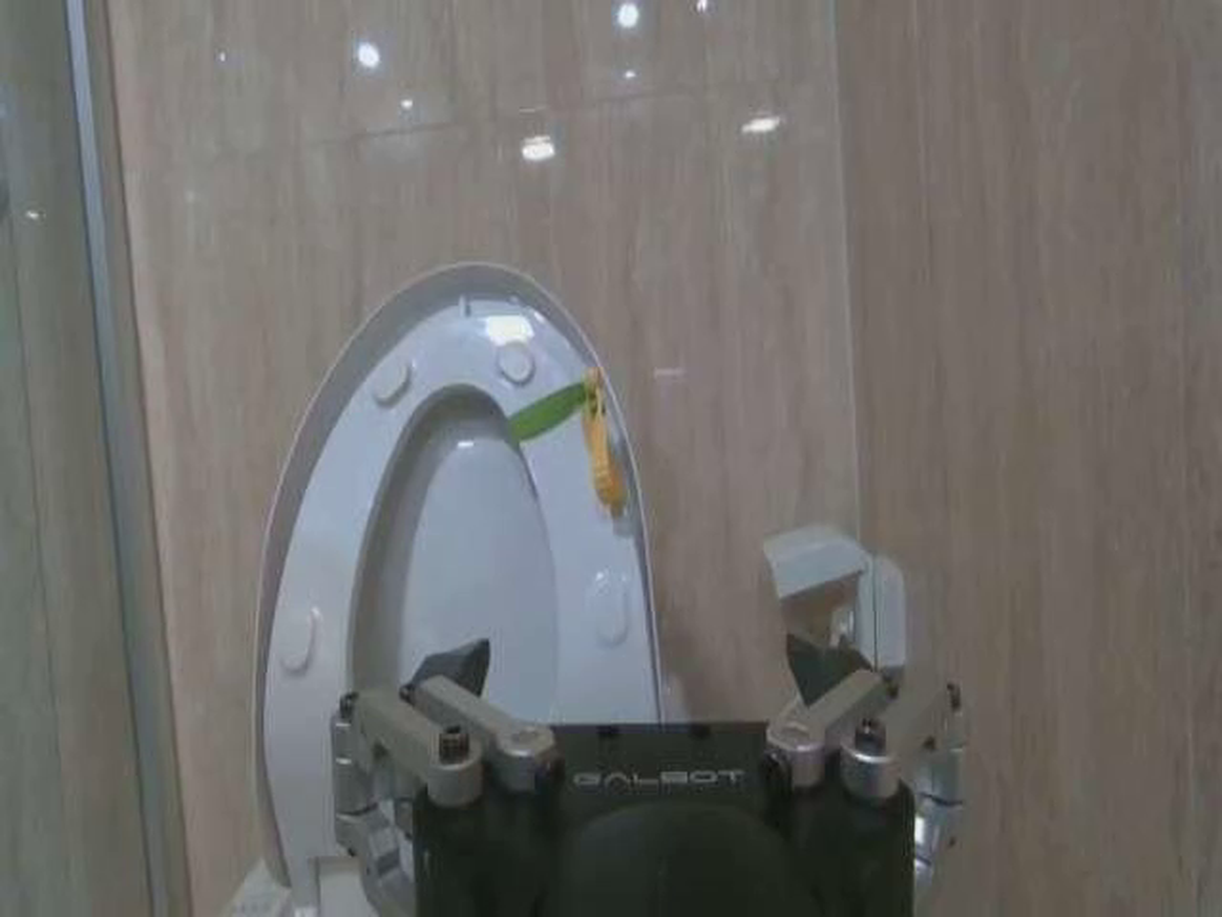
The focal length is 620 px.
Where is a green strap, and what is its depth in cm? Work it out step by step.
Position in the image: (554, 409)
Opposite edges: (513, 431), (584, 395)
Apparent span = sqrt((584 - 513)^2 + (431 - 395)^2) = 80 px
True span ≈ 7.6 cm
Distance = focal length * true span / apparent span = 620 * 7.6 / 80 = 58.9 cm
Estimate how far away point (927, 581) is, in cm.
65.8
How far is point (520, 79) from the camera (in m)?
0.89
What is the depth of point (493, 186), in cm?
90.5
